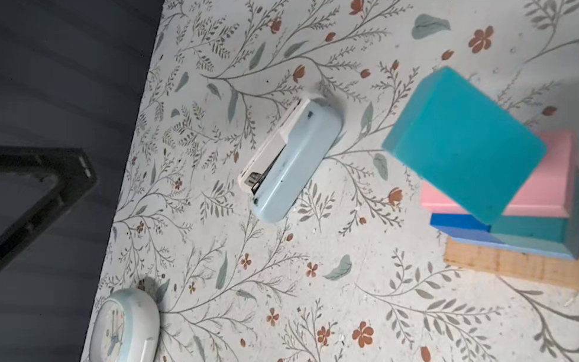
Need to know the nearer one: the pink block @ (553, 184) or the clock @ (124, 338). The pink block
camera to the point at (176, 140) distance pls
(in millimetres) 526 millimetres
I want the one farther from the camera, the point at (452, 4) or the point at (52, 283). The point at (52, 283)
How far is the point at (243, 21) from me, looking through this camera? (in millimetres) 485 millimetres
